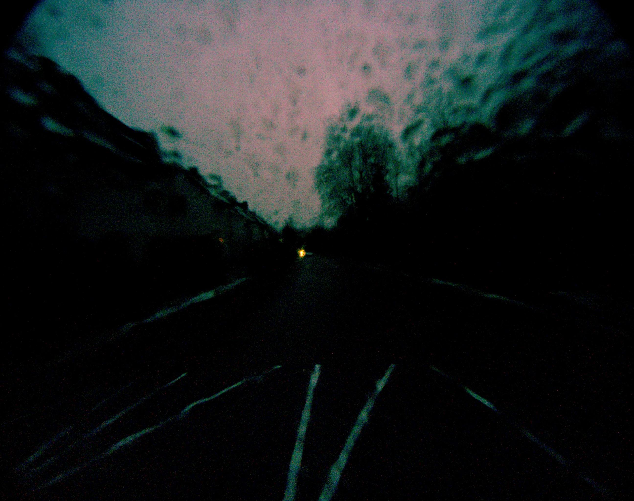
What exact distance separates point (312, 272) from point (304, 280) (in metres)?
4.80

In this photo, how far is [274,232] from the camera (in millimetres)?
36108

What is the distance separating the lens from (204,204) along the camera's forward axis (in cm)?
1498

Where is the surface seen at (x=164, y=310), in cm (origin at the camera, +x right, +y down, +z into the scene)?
(-391, 147, 567)

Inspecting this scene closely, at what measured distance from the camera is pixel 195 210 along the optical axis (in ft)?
49.2

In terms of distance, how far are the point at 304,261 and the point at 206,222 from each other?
1953cm

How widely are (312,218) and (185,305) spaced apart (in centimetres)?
3149

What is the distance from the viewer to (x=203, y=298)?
732cm

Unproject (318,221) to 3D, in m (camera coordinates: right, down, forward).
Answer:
(0.09, -5.22, 36.92)

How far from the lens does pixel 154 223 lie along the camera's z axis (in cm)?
1383

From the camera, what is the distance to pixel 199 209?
14999 mm

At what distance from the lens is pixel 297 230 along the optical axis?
51.5 meters

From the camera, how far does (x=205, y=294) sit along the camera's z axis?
7.92 m

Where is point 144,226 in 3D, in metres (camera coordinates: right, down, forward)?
(-6.92, -1.03, 8.87)

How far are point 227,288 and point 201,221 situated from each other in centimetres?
822

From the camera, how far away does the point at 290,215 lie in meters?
51.3

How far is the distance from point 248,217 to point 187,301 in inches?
698
